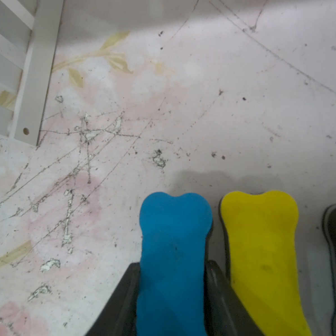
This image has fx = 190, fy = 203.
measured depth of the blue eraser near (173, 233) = 9.3 cm
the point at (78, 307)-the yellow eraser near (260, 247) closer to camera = The yellow eraser near (260, 247)
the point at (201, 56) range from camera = 14.3 cm
